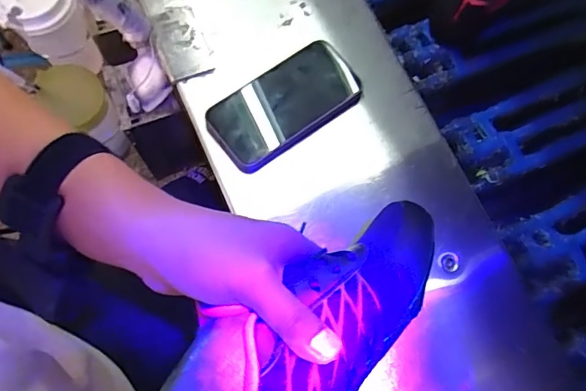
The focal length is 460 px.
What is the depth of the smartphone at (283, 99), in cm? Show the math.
Opposite edges: (220, 146), (345, 62)
True span parallel to the image plane: about 15.9 cm
Span in the image = sqrt((345 - 220)^2 + (146 - 62)^2) = 151 px
Depth = focal length * true span / span in the image = 460 * 15.9 / 151 = 48.4 cm
